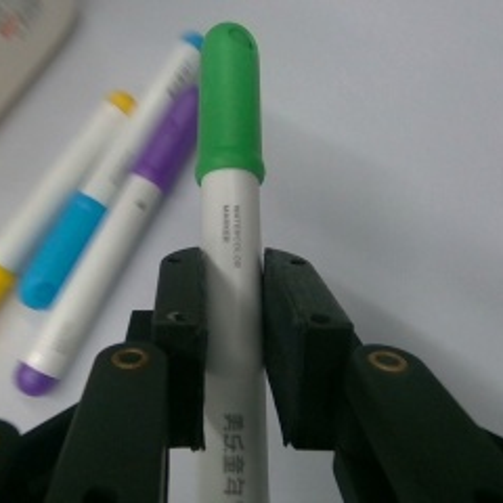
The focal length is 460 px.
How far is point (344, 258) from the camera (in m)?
0.166
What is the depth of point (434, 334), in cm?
15.1
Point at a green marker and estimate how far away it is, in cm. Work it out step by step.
Location: (231, 162)
Endpoints: (206, 263), (261, 262)
Size in the image = √((261 − 206)² + (263 − 262)²) = 55 px
Real size ≈ 1.2 cm
Depth = focal length × real size ÷ size in the image = 460 × 1.2 ÷ 55 = 10.0 cm
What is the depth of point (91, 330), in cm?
17.2
